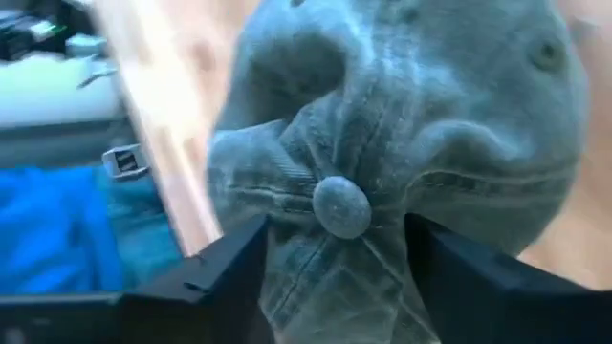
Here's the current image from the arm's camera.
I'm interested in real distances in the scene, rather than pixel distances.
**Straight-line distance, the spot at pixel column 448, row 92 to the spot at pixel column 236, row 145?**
I'd say 73 millimetres.

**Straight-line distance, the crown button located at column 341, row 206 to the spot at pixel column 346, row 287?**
I'd say 29 millimetres.

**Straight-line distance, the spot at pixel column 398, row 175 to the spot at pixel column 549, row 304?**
I'd say 48 millimetres.

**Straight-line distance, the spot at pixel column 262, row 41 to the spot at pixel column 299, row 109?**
I'd say 27 millimetres.

